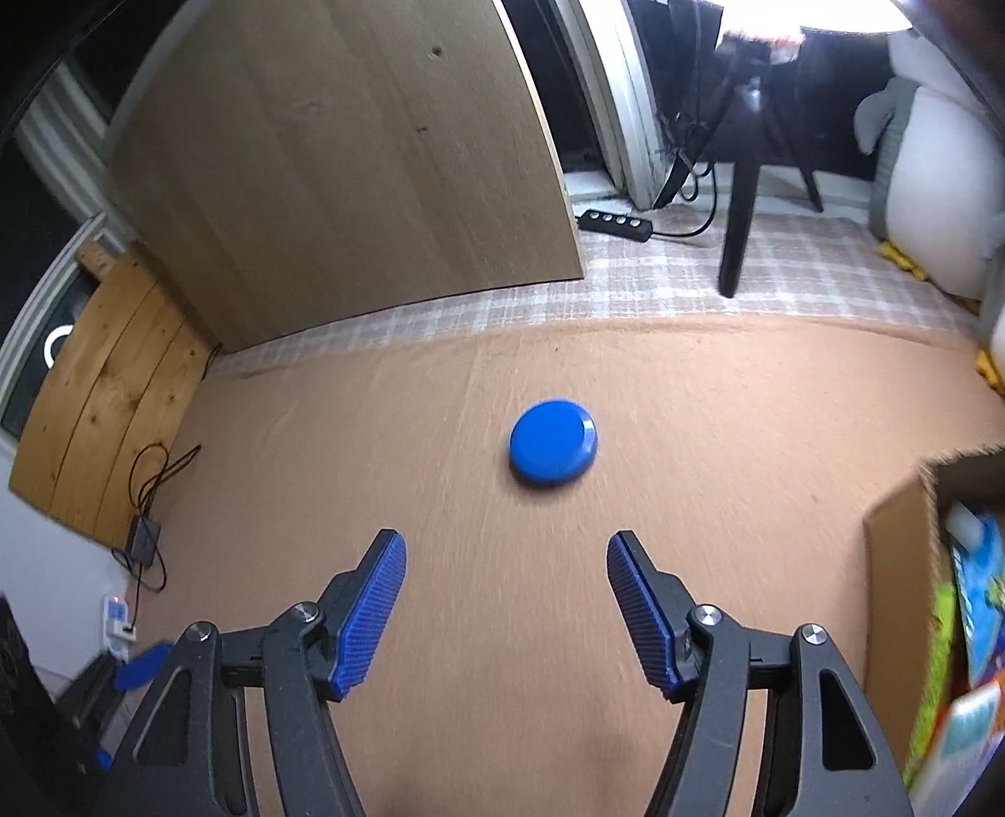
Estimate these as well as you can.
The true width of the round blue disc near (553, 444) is 0.050 meters.
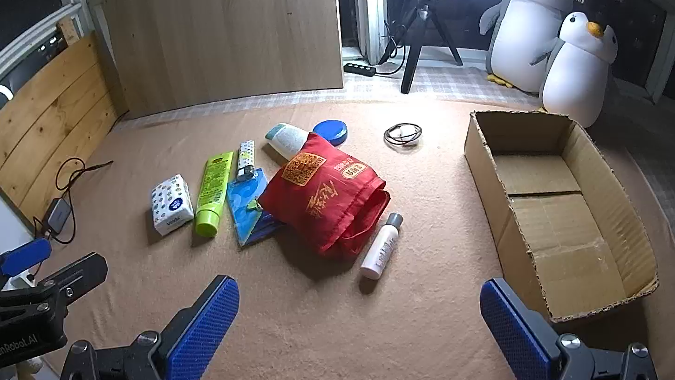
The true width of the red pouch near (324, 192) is 0.109 meters.
